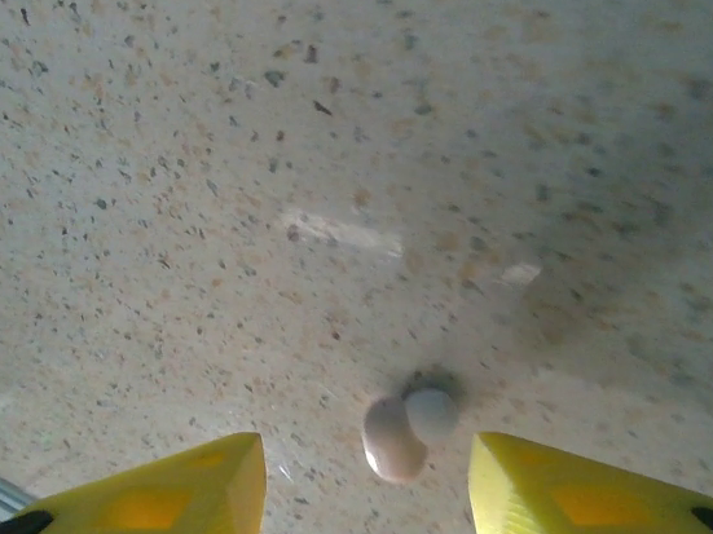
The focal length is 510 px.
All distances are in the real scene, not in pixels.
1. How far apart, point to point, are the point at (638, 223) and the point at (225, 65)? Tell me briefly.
85 millimeters
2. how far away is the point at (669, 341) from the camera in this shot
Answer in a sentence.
The point at (669, 341) sits about 91 millimeters away.
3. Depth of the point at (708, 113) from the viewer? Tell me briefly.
74 millimeters from the camera.
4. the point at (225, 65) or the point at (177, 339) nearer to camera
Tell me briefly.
Going with the point at (225, 65).
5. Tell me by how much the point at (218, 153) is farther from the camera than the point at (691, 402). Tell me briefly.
22 millimeters.
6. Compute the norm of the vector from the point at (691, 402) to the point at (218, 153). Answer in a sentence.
I'd say 110 millimeters.
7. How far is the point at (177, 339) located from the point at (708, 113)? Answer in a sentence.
That's roughly 140 millimeters.
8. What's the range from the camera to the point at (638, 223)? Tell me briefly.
Somewhere near 84 millimeters.
